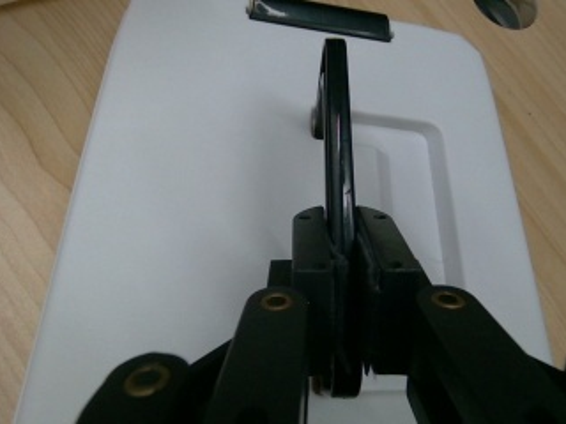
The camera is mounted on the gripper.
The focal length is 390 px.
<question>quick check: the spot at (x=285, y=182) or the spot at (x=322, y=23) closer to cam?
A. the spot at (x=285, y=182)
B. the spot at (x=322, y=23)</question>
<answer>A.</answer>
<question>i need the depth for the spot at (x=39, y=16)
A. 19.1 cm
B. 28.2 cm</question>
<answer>A.</answer>
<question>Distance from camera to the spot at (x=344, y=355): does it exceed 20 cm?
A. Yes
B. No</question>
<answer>B.</answer>
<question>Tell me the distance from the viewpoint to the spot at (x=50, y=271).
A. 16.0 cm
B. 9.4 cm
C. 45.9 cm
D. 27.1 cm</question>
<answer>A.</answer>
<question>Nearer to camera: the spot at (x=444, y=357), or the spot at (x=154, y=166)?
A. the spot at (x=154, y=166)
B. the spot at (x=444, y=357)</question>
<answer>B.</answer>
